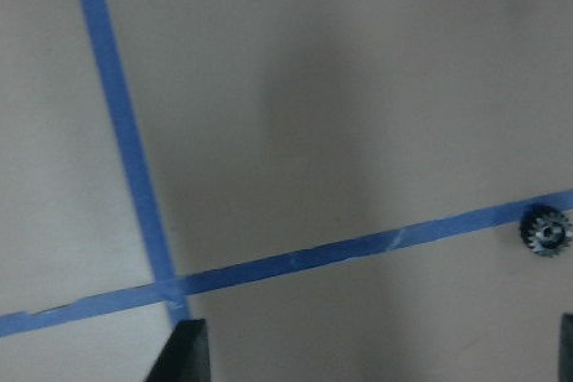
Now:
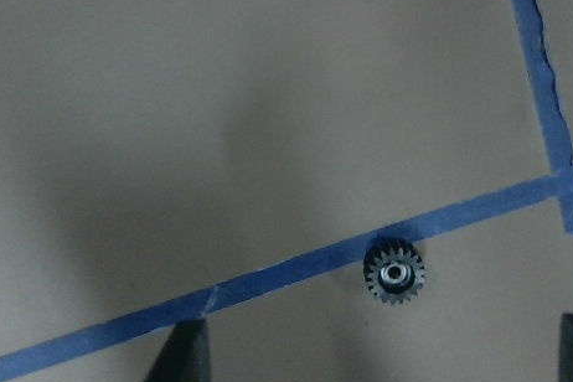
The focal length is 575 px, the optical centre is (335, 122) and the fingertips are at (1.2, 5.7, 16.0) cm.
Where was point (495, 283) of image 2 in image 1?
out of view
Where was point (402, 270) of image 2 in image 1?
[554, 231]
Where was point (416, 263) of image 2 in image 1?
[567, 226]
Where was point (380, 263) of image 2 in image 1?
[541, 222]
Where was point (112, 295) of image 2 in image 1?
[319, 225]
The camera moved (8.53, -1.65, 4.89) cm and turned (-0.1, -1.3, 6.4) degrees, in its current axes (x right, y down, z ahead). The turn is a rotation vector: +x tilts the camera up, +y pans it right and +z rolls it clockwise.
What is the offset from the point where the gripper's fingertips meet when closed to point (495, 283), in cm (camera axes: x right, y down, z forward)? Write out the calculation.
In image 1: out of view, so can't triangulate
Depth: about 22.1 cm
Right of the camera = (x - centre x) * depth / focal length = (495 - 335) * 22.1 / 575 = 6.1 cm
Down from the camera = (y - centre y) * depth / focal length = (283 - 122) * 22.1 / 575 = 6.2 cm
From the fingertips = (right, down, depth) - fingertips = (6.1, 6.2, 22.1) - (1.2, 5.7, 16.0) = (4.9, 0.5, 6.1) cm
Is that point where the fingertips would close? no
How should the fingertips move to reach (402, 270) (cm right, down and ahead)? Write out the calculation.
In image 1: (554, 231)
Lens distortion: small
Corrected for the turn = (554, 231) rotated by (0.1, 1.3, -6.4) degrees = (580, 205)
Disparity in x = 580 - 402 = 178 px
Pixels from centre = 580 - 335 = 245 px
Depth = (focal length * move right - pixels from centre * move ahead) / disparity = (575 * 8.53 - 245 * 4.89) / 178 = (4904.75 - 1198.05) / 178 = 3706.7 / 178 = 20.8 cm
Right of the camera = (x - centre x) * depth / focal length = (402 - 335) * 20.8 / 575 = 2.4 cm
Down from the camera = (y - centre y) * depth / focal length = (270 - 122) * 20.8 / 575 = 5.4 cm
From the fingertips = (right, down, depth) - fingertips = (2.4, 5.4, 20.8) - (1.2, 5.7, 16.0) = (1.2, -0.3, 4.8) cm
Is that point where the fingertips would close? no
